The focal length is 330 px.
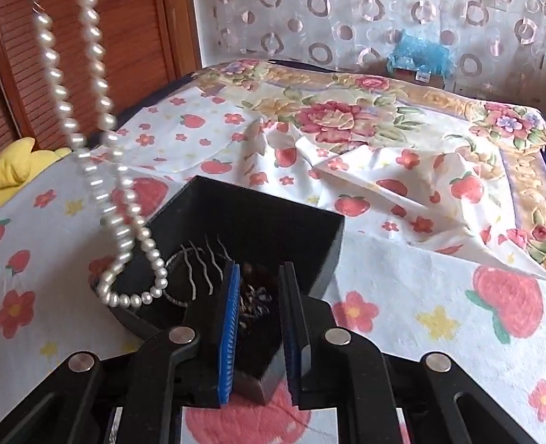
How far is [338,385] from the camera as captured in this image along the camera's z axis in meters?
0.07

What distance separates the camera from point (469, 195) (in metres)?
0.56

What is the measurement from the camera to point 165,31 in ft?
3.64

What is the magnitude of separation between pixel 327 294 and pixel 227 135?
0.79 m

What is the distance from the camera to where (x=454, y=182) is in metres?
0.60

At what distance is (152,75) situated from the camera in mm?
1136

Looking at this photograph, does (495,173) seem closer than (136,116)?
Yes

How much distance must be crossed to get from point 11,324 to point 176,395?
269mm

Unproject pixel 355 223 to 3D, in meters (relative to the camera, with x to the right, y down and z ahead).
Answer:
(0.169, 0.004, 0.660)

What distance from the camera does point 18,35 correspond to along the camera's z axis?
57.1 cm

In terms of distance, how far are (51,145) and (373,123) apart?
1.02 meters

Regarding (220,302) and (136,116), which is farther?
(136,116)

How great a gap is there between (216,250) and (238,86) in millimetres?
1046

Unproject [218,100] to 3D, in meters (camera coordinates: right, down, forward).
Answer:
(-0.190, -0.420, 1.069)

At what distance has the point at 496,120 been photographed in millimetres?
943

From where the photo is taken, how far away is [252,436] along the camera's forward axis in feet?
0.56

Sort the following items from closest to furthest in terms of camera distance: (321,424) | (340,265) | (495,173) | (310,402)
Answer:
(310,402)
(321,424)
(340,265)
(495,173)

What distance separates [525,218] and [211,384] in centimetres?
85.8

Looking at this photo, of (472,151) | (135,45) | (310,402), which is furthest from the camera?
(135,45)

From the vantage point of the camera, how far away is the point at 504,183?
0.73 meters

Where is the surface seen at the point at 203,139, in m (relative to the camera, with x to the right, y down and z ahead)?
(-0.201, -0.237, 0.906)

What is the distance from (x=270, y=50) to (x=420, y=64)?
97.9 cm

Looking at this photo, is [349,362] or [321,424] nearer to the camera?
[349,362]
